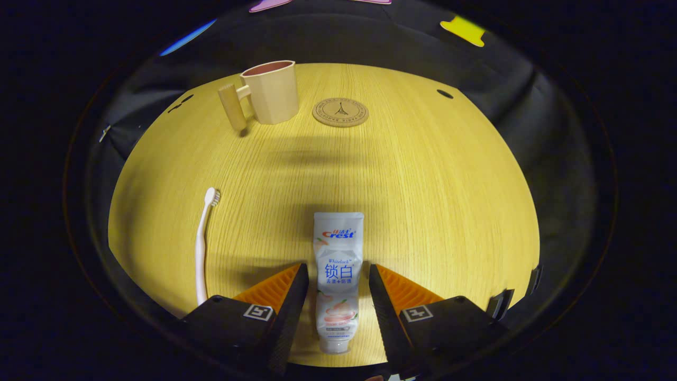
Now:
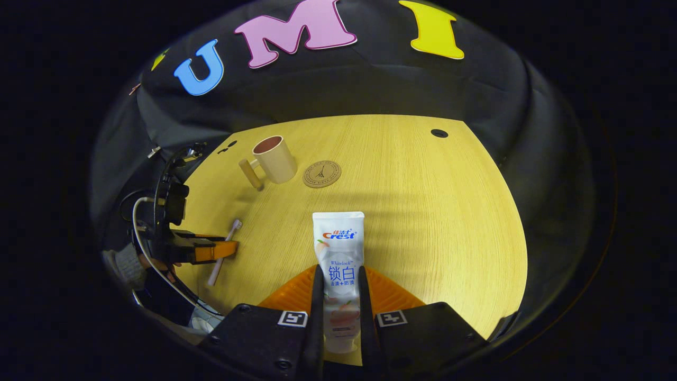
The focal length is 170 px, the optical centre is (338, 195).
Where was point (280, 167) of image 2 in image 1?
[280, 98]
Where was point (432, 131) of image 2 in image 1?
[438, 91]
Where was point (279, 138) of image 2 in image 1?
[288, 63]
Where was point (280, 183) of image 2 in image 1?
[276, 123]
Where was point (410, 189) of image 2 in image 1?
[448, 141]
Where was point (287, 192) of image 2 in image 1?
[293, 136]
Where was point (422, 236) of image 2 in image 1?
[477, 191]
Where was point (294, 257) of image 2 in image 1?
hidden
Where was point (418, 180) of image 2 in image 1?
[450, 133]
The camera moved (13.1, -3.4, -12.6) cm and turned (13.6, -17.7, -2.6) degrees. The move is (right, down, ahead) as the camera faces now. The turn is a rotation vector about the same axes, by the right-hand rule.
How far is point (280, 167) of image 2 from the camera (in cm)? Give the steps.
Match in image 1: (280, 98)
Lens distortion: too large to triangulate
Depth by eye ~ 37.2 cm
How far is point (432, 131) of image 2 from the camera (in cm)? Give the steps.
Match in image 1: (438, 91)
Lens distortion: too large to triangulate
Depth by eye ~ 45.0 cm
